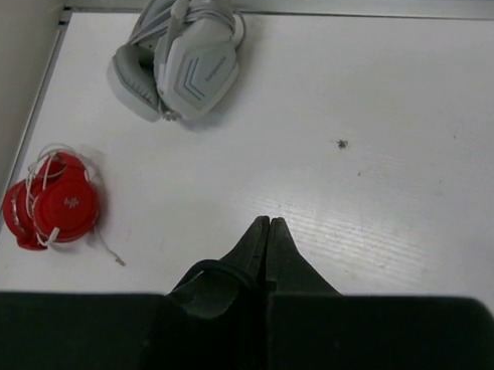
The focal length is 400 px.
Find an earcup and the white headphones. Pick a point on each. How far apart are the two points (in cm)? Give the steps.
Earcup: at (130, 74), depth ≈ 44.6 cm
White headphones: at (174, 67), depth ≈ 43.0 cm
Offset across the image ≈ 5.5 cm
Depth offset = 44.6 − 43.0 = 1.6 cm
Straight-line distance = √(offset across the image² + depth offset²) = √(5.5² + 1.6²) = 5.7 cm
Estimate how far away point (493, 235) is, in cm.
33.7
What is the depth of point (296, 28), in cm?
47.1
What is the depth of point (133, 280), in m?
0.519
